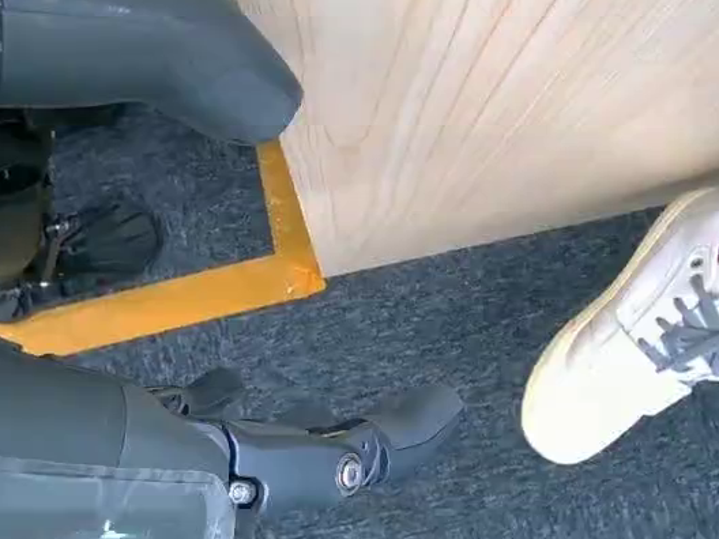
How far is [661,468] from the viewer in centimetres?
70.4

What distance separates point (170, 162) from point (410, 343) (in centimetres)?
39.7

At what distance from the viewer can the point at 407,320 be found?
738 millimetres

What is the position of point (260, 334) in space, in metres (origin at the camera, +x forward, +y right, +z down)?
(0.742, -0.127, 0.082)

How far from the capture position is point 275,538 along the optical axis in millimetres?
706

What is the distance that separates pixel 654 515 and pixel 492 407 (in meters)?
0.209

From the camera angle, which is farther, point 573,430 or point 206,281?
point 206,281

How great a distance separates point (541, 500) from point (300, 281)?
1.257ft

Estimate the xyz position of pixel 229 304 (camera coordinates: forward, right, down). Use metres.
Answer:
(0.751, -0.169, 0.045)

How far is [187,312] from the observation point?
750 mm

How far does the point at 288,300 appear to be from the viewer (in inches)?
29.41

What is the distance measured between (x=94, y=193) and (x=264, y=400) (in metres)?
0.362

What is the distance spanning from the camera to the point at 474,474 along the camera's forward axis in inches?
27.91

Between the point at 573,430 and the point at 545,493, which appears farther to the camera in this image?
the point at 545,493

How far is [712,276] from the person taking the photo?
44.8 centimetres

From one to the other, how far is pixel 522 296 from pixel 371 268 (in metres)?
0.186

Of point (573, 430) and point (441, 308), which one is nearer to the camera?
point (573, 430)

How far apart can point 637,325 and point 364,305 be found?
13.51 inches

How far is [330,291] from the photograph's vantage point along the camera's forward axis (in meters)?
0.746

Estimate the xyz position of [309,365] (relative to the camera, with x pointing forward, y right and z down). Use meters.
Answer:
(0.734, -0.063, 0.120)

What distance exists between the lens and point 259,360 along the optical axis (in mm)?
738
